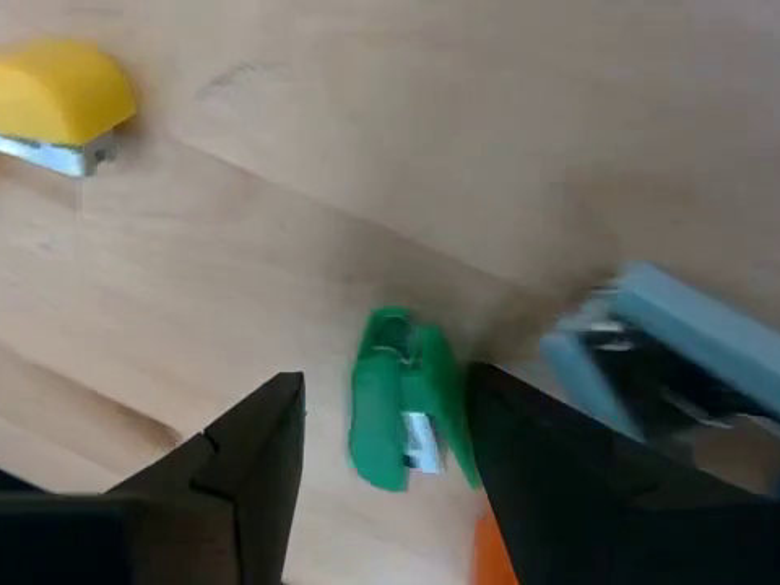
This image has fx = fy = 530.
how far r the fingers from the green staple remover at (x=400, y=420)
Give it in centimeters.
0.9

